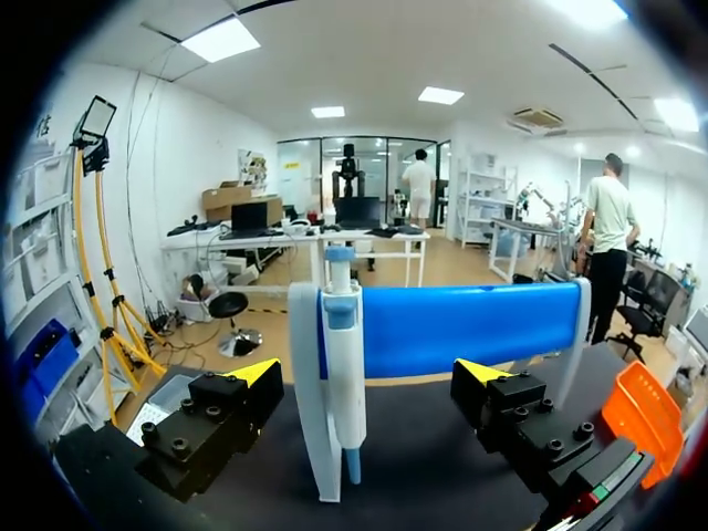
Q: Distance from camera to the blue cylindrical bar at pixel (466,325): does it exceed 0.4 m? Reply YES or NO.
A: NO
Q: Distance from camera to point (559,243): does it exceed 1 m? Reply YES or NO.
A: YES
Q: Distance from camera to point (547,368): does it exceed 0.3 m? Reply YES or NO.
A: YES
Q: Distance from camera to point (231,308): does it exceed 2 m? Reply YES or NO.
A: NO
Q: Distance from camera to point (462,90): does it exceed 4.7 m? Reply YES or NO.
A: NO
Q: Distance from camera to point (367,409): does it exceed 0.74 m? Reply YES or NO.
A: NO
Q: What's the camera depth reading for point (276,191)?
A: around 5.16 m
